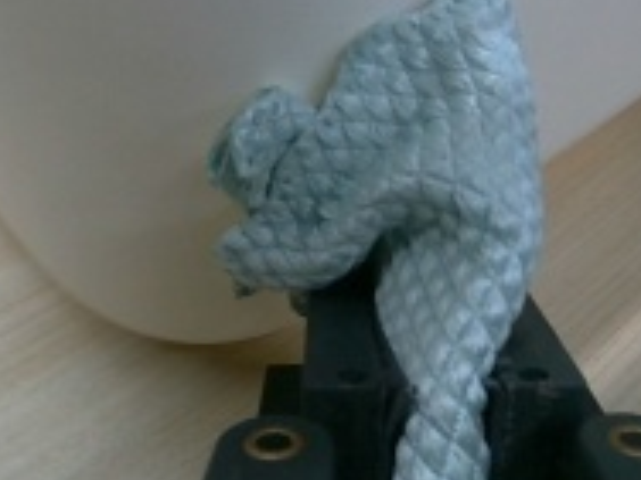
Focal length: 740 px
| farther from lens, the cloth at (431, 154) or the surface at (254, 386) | the surface at (254, 386) |
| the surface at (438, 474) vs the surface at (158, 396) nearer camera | the surface at (438, 474) |
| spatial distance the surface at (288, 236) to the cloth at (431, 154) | 0.021m |
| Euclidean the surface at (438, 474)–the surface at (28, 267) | 0.101m |
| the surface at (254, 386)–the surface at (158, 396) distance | 0.018m |
